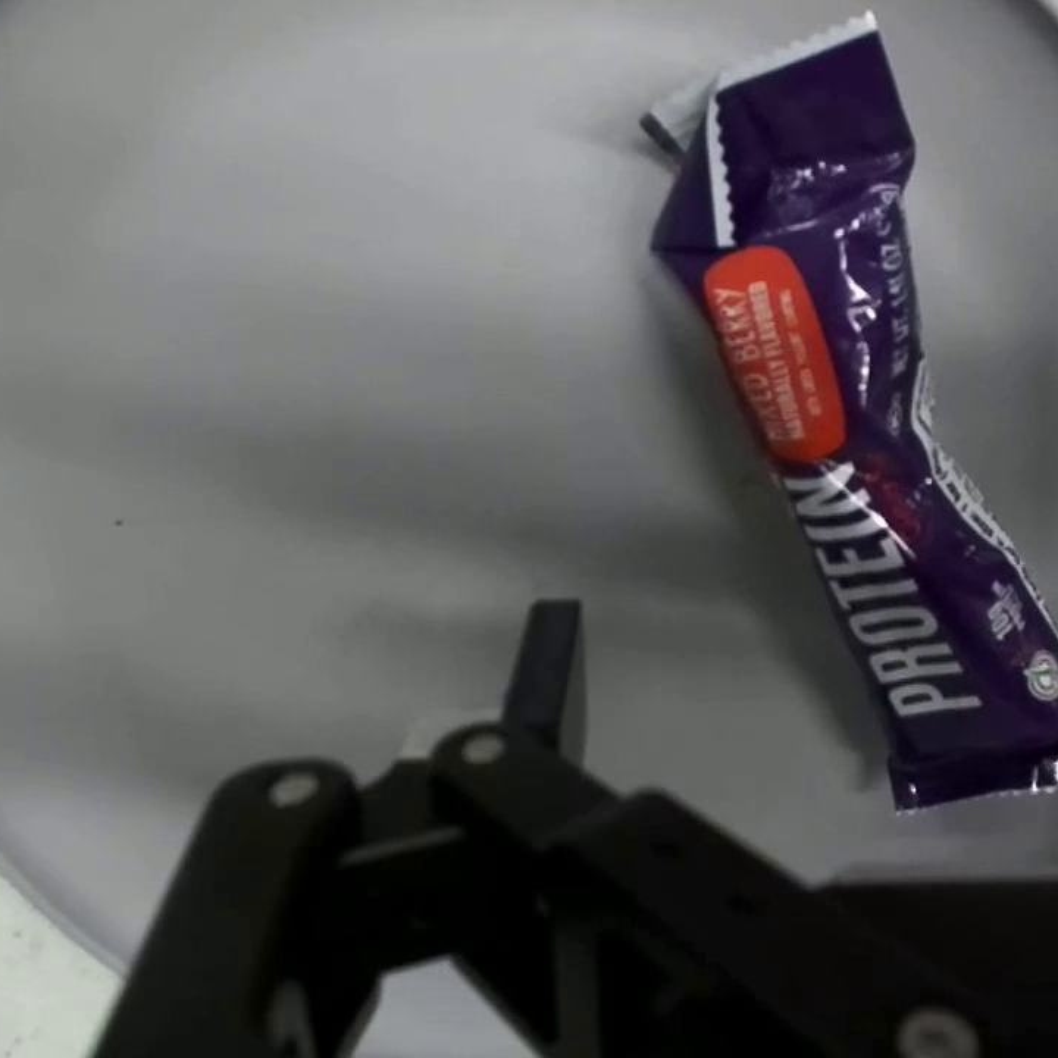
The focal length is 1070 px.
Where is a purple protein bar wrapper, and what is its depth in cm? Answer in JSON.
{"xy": [782, 240], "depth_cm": 17.3}
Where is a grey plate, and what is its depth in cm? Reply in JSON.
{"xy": [272, 398], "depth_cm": 20.7}
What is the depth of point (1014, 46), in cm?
18.0
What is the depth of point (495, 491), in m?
0.21
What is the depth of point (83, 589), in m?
0.22
